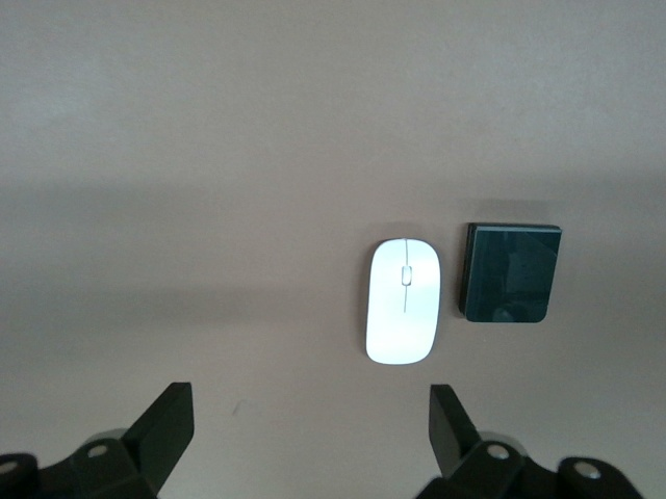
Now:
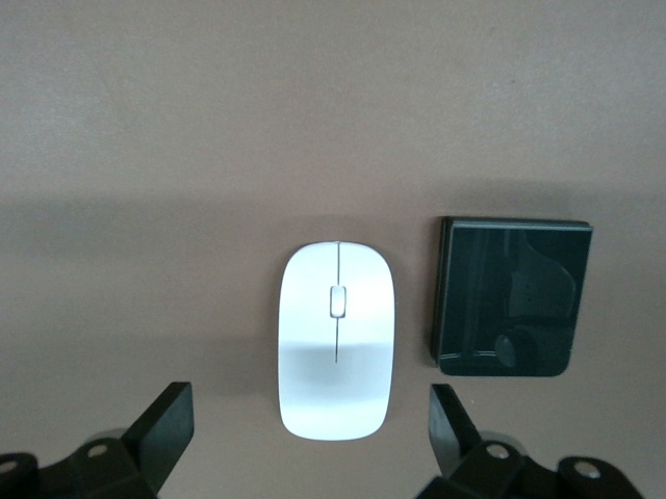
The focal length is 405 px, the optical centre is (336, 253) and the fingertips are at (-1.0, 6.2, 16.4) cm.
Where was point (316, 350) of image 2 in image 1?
[392, 305]
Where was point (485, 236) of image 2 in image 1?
[496, 236]
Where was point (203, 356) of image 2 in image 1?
[316, 308]
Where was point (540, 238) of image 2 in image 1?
[529, 237]
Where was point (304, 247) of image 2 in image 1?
[384, 242]
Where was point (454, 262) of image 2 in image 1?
[476, 252]
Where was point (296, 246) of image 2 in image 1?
[378, 241]
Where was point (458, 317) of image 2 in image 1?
[478, 287]
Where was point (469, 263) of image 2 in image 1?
[486, 252]
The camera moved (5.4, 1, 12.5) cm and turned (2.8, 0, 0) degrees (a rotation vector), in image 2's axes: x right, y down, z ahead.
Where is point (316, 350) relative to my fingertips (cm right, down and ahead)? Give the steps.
Same point in image 1: (392, 305)
Lens distortion: small
Corrected for the turn = (392, 305) rotated by (-2.8, 0, 0) degrees = (392, 325)
Shift in x = 392 - 316 = 76 px
Pixels from centre = 392 - 336 = 56 px
Depth = (focal length · move right - pixels from centre · move ahead) / shift = (405 · 5.4 - 56 · 12.5) / 76 = (2187 - 700) / 76 = 1487 / 76 = 19.6 cm
Right of the camera = (x - centre x) · depth / focal length = (316 - 336) · 19.6 / 405 = -1.0 cm
Down from the camera = (y - centre y) · depth / focal length = (350 - 253) · 19.6 / 405 = 4.7 cm
From the fingertips = (right, down, depth) - fingertips = (-1.0, 4.7, 19.6) - (-1.0, 6.2, 16.4) = (0.0, -1.5, 3.2) cm
Is that point where the fingertips would close? no
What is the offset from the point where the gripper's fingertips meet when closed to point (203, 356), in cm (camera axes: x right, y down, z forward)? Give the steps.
Same point in image 1: (316, 308)
Lens distortion: small
Corrected for the turn = (316, 308) rotated by (-2.8, 0, 0) degrees = (316, 328)
Shift in x = 316 - 203 = 113 px
Pixels from centre = 316 - 336 = -20 px
Depth = (focal length · move right - pixels from centre · move ahead) / shift = (405 · 5.4 - (-20) · 12.5) / 113 = (2187 - (-250)) / 113 = 2437 / 113 = 21.6 cm
Right of the camera = (x - centre x) · depth / focal length = (203 - 336) · 21.6 / 405 = -7.1 cm
Down from the camera = (y - centre y) · depth / focal length = (356 - 253) · 21.6 / 405 = 5.5 cm
From the fingertips = (right, down, depth) - fingertips = (-7.1, 5.5, 21.6) - (-1.0, 6.2, 16.4) = (-6.1, -0.7, 5.2) cm
Is that point where the fingertips would close? no
